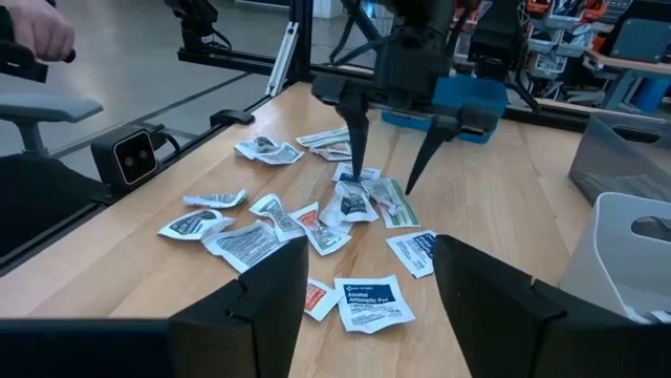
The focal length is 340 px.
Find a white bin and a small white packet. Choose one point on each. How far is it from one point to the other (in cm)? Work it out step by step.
White bin: at (619, 271), depth: about 27.7 cm
Small white packet: at (373, 309), depth: about 24.2 cm
Difference across the image: about 20.7 cm
Depth difference = 27.7 - 24.2 = 3.5 cm
Distance = sqrt(difference across the image^2 + depth difference^2) = sqrt(20.7^2 + 3.5^2) = 21.0 cm
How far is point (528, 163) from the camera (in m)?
0.472
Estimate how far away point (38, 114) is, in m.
0.753
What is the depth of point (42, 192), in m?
0.606
